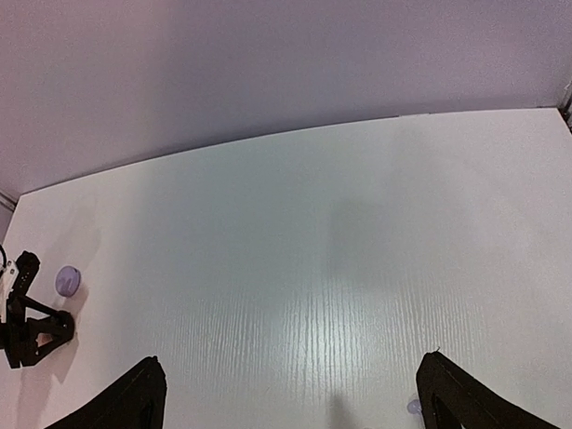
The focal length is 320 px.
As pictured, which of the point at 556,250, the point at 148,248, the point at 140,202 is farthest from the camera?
the point at 140,202

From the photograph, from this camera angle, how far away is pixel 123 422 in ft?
0.212

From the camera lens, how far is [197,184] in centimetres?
42.8

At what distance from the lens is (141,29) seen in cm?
28.9

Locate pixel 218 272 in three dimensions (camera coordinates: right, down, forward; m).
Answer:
(-0.078, 0.066, 0.357)

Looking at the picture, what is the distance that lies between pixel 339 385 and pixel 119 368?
0.269 m

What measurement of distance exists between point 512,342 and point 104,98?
56.8 cm

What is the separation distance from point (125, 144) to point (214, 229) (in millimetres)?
230

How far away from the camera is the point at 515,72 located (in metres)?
0.316

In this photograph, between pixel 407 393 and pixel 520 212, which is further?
pixel 520 212

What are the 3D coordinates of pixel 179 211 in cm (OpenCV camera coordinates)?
(-14.4, -0.4, 41.5)

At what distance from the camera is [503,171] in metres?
0.318

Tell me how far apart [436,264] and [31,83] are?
1.884ft

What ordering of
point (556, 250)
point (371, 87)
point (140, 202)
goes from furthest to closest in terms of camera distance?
point (140, 202) → point (371, 87) → point (556, 250)

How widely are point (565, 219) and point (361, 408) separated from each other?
30.8 cm

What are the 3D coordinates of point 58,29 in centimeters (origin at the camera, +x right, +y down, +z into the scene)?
(-27.3, -22.1, 26.6)

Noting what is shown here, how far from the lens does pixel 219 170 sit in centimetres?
43.0

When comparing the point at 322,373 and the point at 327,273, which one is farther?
the point at 327,273

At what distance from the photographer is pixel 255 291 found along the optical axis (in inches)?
13.14

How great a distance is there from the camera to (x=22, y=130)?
40.8cm

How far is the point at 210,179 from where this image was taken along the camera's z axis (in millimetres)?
426

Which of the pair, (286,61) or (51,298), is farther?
(51,298)

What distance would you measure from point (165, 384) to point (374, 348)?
0.747 ft
